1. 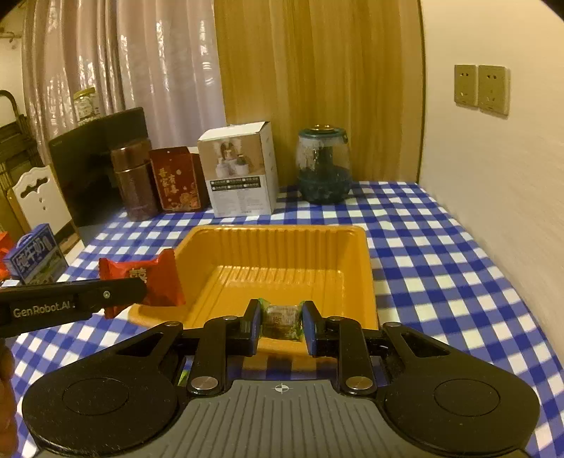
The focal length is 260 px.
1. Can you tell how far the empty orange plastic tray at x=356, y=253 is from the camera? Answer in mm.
about 344 mm
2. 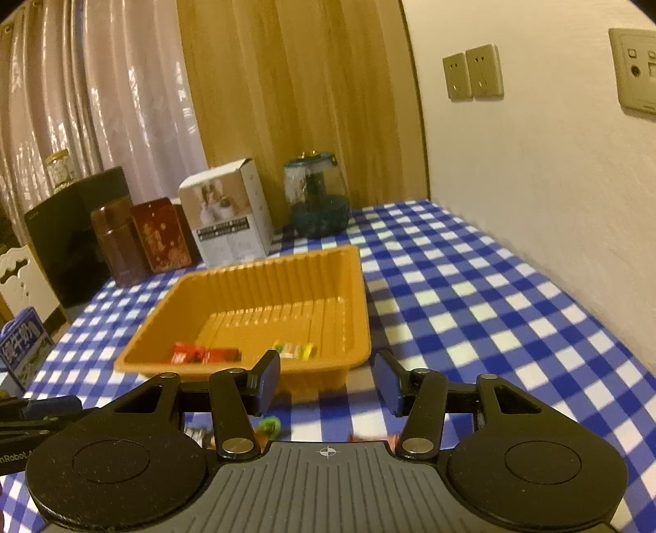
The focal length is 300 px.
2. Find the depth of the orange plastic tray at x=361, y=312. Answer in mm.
about 280 mm
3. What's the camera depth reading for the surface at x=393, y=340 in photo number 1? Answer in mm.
about 76 mm
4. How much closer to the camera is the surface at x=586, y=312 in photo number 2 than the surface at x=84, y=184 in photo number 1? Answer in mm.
463 mm
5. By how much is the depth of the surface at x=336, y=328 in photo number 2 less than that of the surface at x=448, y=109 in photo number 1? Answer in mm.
76 mm
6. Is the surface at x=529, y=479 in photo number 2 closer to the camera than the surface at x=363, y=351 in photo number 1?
yes
